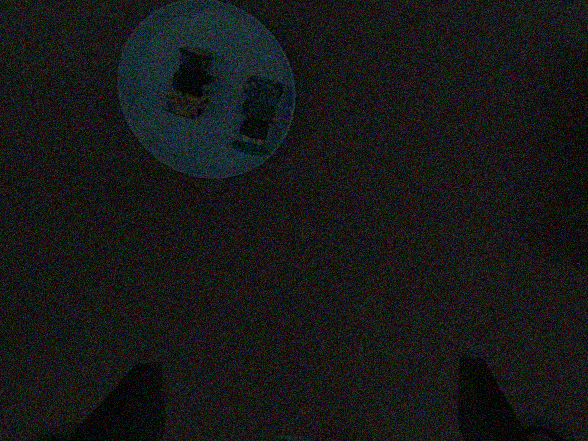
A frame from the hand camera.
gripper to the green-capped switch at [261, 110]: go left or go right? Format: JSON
{"estimate": "left"}
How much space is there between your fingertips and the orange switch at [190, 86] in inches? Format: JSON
{"estimate_in": 15.6}
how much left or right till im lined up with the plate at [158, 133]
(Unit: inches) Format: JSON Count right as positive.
{"right_in": -7.7}
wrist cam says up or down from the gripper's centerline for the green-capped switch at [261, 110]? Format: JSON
{"estimate": "up"}
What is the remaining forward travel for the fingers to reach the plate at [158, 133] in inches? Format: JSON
{"estimate_in": 15.2}
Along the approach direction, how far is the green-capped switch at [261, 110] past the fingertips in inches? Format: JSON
{"estimate_in": 13.7}
